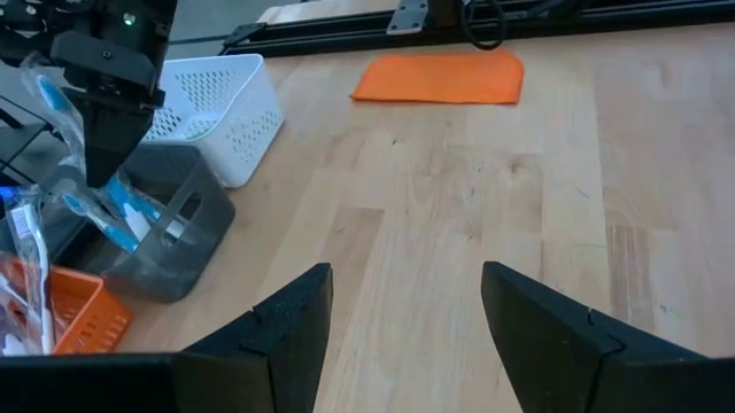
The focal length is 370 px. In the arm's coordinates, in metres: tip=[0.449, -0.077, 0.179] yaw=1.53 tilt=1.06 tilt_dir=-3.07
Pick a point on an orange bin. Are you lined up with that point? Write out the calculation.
Orange bin: at (87, 308)
Going straight down, the gripper lands at: (439, 412)
Error right in the image: about -0.276 m
Error up in the image: about 0.079 m
Image right, in the arm's axes = (cos(yaw), sin(yaw)) = (cos(1.53), sin(1.53)) = (0.041, 0.999)
Image up, in the arm's axes = (-sin(yaw), cos(yaw)) = (-0.999, 0.041)
Move = error right * image right + error up * image up = -0.276 * (0.041, 0.999) + 0.079 * (-0.999, 0.041) = (-0.090, -0.272) m
Goal = tip + move = (0.449, -0.077) + (-0.090, -0.272) = (0.359, -0.349) m
Distance to move = sqrt((-0.090)^2 + (-0.272)^2) = 0.287 m
Lined up (within 0.02 m)? 0.287 >= 0.02, so no
